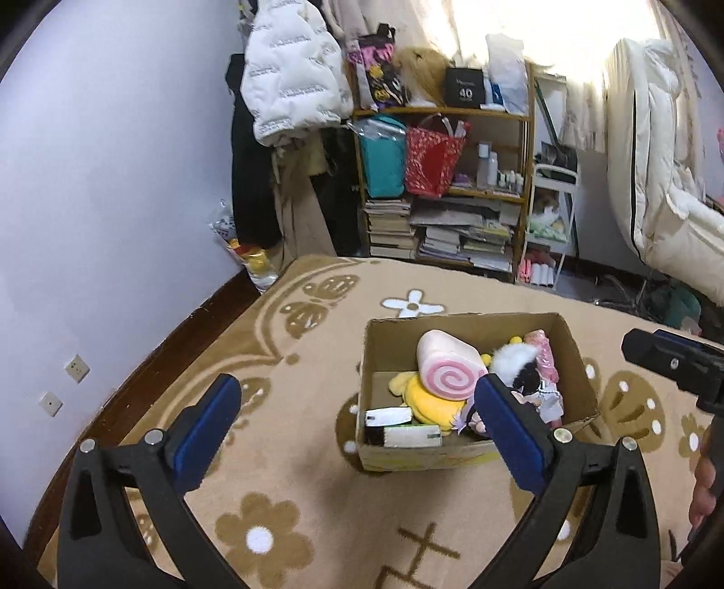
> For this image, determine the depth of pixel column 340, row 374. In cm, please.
39.5 centimetres
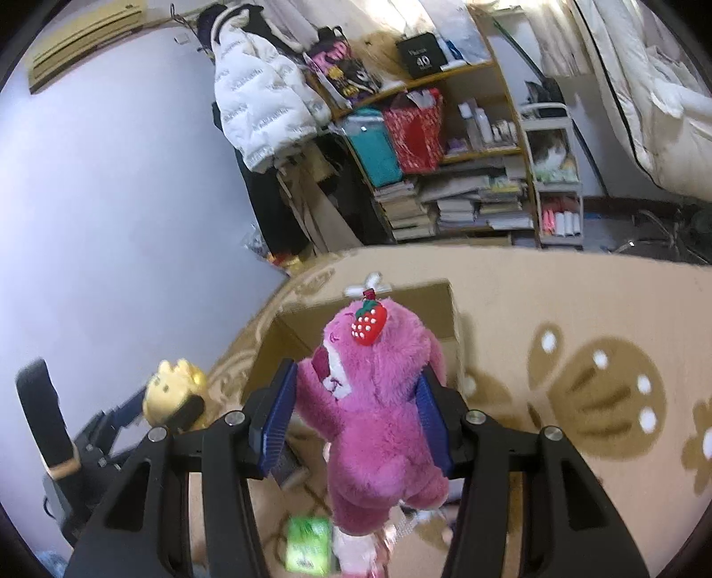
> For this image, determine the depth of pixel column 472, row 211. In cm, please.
103.9 centimetres
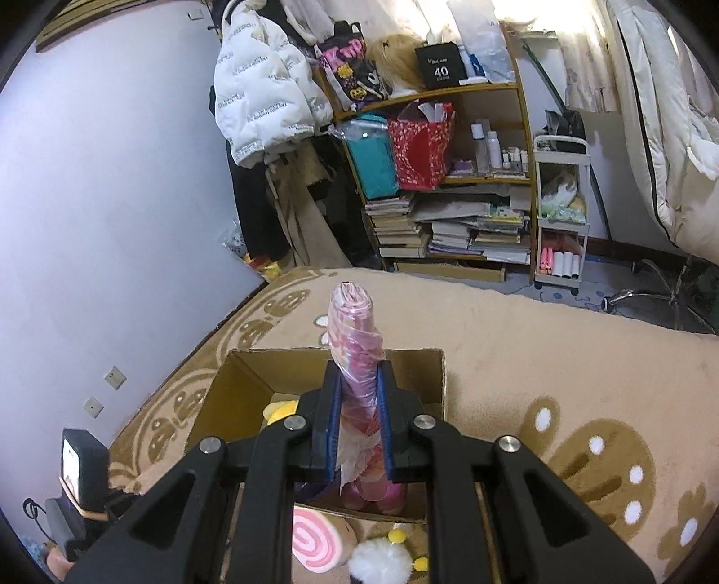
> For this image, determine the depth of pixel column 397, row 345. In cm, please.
40.1 centimetres
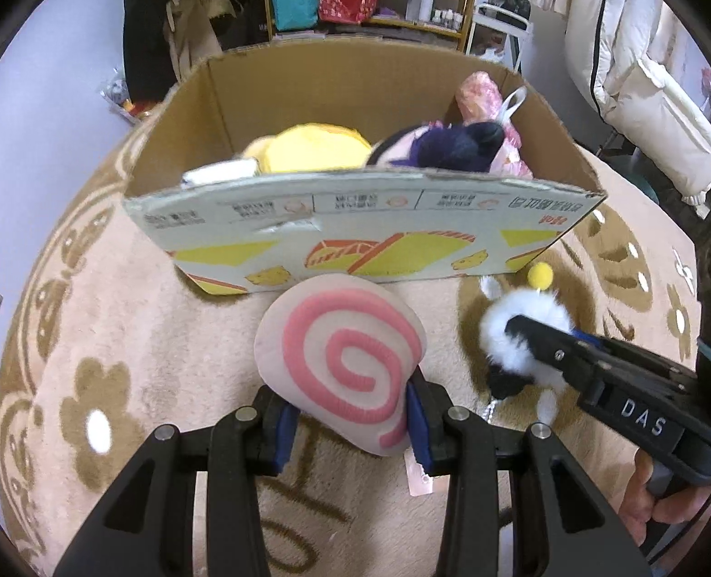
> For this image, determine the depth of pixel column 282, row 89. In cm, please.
17.3 centimetres
